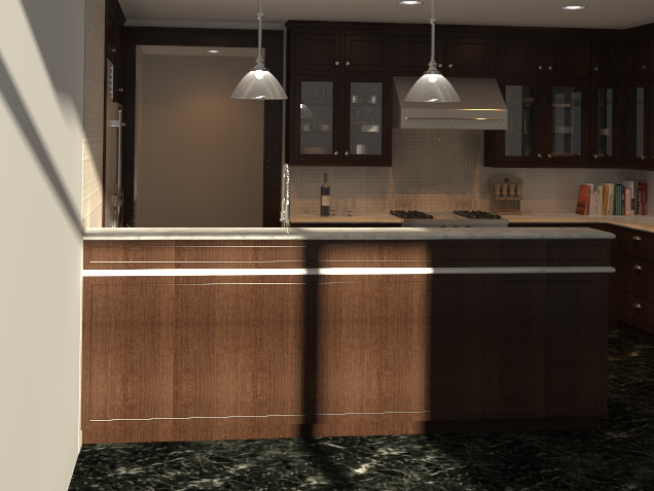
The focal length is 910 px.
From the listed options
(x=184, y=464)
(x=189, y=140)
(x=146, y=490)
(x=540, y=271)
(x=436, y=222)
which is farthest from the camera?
(x=189, y=140)

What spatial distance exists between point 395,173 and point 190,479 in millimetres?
4396

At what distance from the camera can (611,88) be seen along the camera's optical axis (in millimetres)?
8165

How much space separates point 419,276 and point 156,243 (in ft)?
4.58

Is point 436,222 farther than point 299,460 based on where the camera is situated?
Yes

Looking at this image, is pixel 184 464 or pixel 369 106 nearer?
pixel 184 464

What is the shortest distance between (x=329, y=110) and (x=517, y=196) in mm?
1927

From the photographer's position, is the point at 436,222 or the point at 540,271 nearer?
the point at 540,271

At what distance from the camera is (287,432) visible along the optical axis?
4.99 m

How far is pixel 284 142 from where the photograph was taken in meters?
8.03

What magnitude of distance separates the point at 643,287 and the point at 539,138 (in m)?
1.57

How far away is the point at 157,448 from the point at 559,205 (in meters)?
5.00

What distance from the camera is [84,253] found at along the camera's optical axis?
462cm

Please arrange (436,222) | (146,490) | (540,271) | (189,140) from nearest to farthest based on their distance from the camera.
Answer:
(146,490), (540,271), (436,222), (189,140)

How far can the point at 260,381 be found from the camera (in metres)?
4.86

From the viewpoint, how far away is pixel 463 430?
515 centimetres

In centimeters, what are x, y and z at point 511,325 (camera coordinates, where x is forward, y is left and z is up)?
(506, -100, -42)

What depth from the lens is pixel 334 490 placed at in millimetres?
4307

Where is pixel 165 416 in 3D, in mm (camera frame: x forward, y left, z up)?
(4800, 836, -870)

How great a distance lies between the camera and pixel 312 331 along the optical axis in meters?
4.88

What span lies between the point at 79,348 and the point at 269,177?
370 centimetres

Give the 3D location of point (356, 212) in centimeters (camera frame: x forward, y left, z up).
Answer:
(822, -26, 30)

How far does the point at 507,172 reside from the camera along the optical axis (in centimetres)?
841
